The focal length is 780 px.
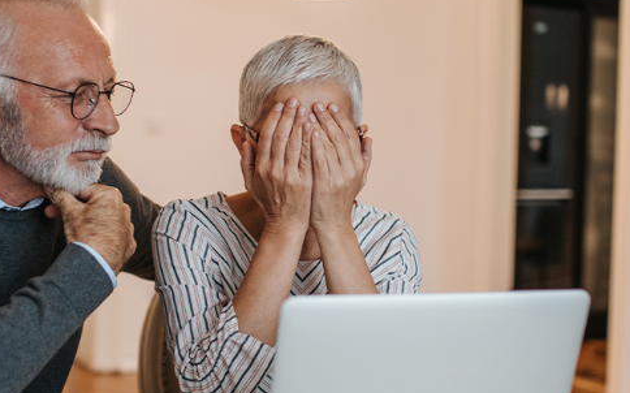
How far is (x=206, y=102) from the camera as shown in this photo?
3.90 metres

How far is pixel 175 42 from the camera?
3.86 metres

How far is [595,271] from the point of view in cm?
517

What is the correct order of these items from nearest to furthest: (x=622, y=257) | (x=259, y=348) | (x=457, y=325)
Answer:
(x=457, y=325)
(x=259, y=348)
(x=622, y=257)

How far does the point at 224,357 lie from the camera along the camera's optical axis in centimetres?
103

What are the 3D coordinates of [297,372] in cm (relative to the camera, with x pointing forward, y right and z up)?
(64, -1, -15)

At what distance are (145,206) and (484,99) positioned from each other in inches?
115

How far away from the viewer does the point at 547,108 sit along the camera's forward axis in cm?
503

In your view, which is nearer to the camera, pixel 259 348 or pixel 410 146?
pixel 259 348

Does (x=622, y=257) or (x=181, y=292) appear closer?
(x=181, y=292)

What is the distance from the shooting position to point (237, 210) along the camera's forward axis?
1344mm

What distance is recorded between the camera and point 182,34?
387 cm

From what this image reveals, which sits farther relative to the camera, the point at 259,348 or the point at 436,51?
the point at 436,51

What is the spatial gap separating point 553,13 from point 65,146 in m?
4.38

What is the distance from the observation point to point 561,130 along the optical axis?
5062mm

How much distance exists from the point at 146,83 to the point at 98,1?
18.7 inches

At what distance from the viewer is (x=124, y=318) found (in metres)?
3.81

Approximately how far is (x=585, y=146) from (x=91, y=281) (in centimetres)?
454

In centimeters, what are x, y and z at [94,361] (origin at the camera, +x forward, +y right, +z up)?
(380, -110, -82)

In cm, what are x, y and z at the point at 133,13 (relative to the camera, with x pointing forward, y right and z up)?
(379, -88, 89)

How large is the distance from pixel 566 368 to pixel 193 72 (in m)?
3.35

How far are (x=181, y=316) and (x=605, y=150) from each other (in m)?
4.57

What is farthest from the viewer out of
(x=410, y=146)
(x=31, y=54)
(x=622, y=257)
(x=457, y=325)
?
(x=410, y=146)
